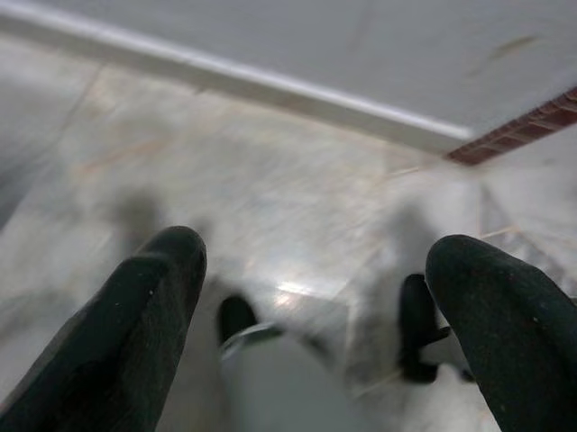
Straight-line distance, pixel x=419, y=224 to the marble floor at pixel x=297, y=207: 23.7cm.
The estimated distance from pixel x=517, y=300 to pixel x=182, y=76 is 68.1cm.
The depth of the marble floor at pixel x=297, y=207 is 67.8cm.
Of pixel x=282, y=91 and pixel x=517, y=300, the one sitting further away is pixel x=282, y=91.
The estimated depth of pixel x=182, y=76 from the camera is 65.0cm.
